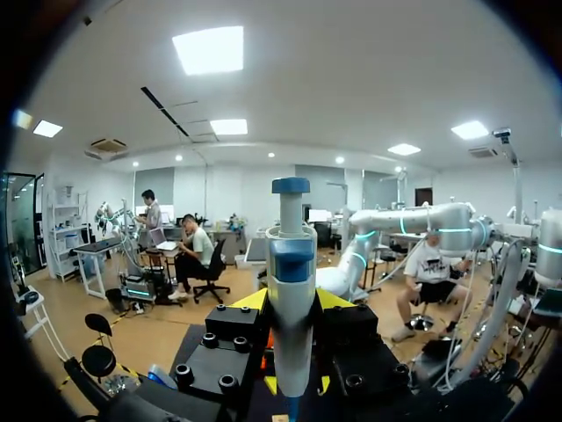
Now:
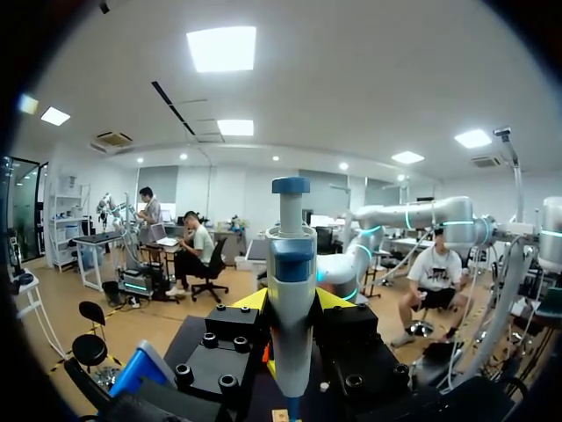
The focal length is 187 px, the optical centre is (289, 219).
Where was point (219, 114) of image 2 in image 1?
[211, 115]
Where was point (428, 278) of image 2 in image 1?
[425, 270]
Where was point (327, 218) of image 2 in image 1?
[325, 212]
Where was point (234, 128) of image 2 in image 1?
[228, 128]
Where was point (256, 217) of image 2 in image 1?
[255, 214]
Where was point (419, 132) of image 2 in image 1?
[415, 124]
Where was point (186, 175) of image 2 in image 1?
[182, 176]
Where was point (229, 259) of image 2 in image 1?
[229, 258]
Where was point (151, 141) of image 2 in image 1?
[145, 145]
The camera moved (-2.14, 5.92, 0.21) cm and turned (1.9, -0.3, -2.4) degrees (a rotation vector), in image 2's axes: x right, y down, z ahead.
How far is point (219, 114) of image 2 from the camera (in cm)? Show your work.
Same point in image 1: (211, 115)
Lens distortion: too large to triangulate
Estimated depth ≈ 231.3 cm
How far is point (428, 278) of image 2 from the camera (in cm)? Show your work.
Same point in image 1: (425, 270)
Lens distortion: too large to triangulate
Estimated depth ≈ 130.9 cm
